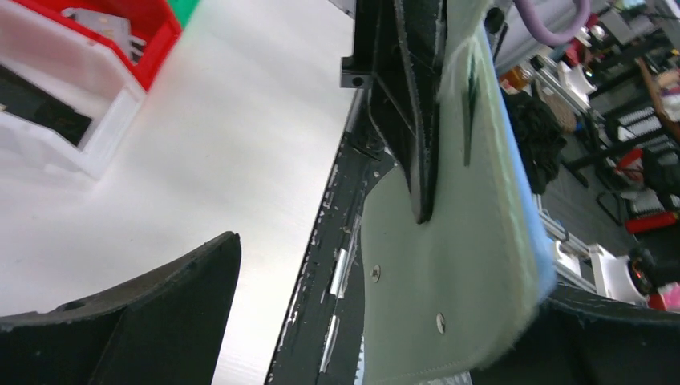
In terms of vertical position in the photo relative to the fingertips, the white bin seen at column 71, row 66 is further up.
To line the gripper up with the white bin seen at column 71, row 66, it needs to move 29.1 centimeters left.
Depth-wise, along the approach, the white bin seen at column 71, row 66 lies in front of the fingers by 26.3 centimeters.
